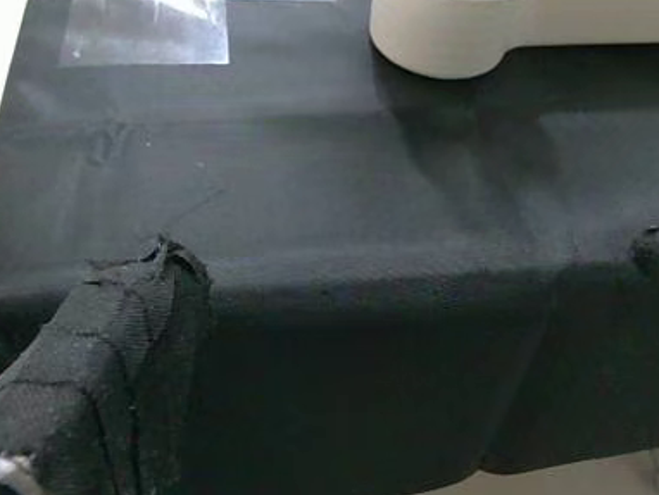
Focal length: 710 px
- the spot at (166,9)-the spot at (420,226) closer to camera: the spot at (420,226)
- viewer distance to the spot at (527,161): 22.1 cm
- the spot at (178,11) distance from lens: 25.4 cm
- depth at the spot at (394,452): 23.1 cm
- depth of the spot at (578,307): 20.1 cm
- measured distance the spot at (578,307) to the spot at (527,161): 5.1 cm
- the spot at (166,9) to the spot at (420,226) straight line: 13.0 cm
